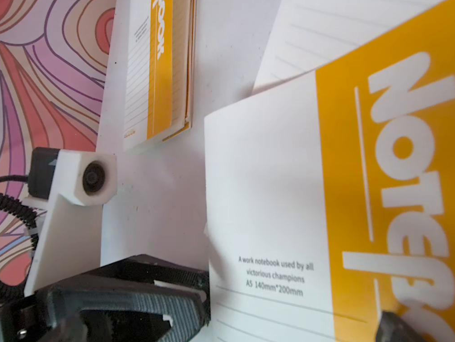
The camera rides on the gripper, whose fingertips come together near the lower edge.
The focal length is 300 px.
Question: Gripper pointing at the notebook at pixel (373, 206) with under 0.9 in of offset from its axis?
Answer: No

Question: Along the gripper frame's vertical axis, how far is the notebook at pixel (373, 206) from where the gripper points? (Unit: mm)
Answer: Go 24 mm up.

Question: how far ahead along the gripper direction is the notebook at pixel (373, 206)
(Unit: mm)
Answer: Still 29 mm.

